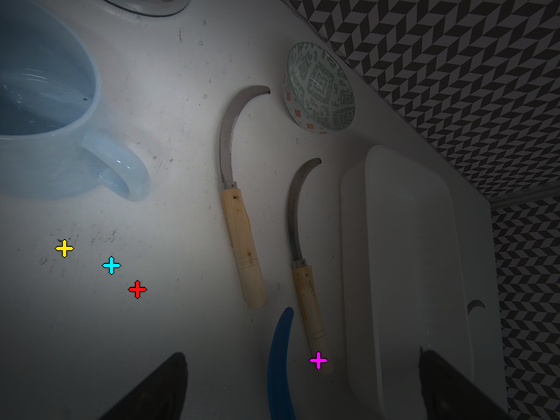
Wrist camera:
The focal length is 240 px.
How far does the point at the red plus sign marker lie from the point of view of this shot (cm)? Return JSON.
{"answer_cm": 22.4}
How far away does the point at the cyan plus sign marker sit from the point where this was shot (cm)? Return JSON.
{"answer_cm": 21.9}
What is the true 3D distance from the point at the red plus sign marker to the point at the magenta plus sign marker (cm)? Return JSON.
{"answer_cm": 22.3}
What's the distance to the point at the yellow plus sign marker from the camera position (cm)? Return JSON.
{"answer_cm": 20.6}
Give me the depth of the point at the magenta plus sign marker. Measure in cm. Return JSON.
{"answer_cm": 28.8}
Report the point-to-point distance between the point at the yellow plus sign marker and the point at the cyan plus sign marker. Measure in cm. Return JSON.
{"answer_cm": 3.6}
